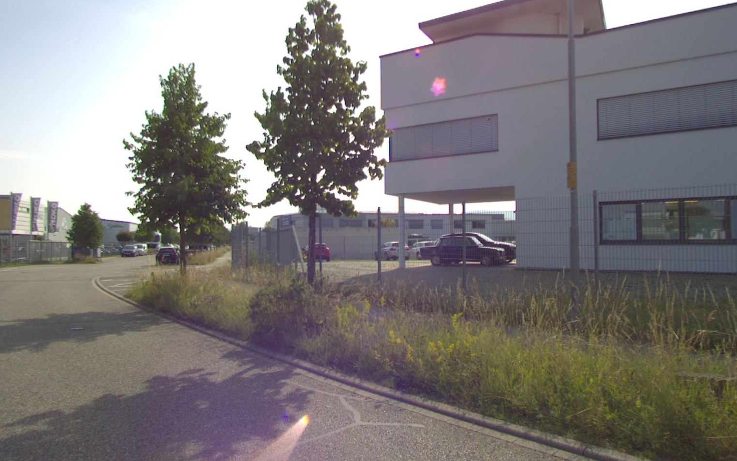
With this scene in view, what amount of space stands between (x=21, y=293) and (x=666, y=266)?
70.9ft

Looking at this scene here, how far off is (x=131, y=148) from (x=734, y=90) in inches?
759

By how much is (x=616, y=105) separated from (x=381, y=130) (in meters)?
14.5

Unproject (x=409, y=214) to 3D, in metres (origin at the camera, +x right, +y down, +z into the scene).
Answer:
(0.89, -0.35, 10.68)

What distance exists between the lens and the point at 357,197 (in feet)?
25.7

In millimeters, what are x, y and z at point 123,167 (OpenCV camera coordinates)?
(-6030, -1501, 11597)

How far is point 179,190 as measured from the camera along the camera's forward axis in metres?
10.8

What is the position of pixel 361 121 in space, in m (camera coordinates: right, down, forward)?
(-0.12, -1.79, 8.08)

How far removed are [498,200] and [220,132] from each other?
17436 millimetres

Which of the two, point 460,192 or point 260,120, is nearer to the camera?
point 260,120

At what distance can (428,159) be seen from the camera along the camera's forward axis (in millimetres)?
21990

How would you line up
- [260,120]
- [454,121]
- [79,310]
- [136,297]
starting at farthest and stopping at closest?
[454,121]
[136,297]
[79,310]
[260,120]

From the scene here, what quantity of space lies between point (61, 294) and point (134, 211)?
17.5ft

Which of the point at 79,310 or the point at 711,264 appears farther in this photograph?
the point at 711,264

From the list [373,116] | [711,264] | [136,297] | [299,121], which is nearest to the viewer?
[299,121]

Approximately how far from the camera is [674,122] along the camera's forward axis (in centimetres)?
1764

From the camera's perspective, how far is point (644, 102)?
18106mm

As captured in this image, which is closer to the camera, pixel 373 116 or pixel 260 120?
pixel 373 116

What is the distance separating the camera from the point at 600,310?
774 centimetres

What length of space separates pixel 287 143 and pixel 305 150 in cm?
42

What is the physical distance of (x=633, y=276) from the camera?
16.3 metres

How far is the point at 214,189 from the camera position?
37.6ft

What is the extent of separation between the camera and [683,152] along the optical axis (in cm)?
1737
